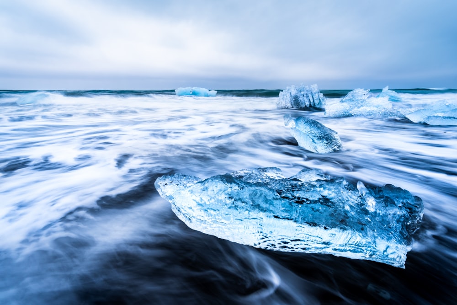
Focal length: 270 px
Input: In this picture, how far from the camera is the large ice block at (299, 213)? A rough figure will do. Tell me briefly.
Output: About 109 cm.
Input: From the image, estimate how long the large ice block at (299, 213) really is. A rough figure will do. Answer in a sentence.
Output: I'd say 110 cm.
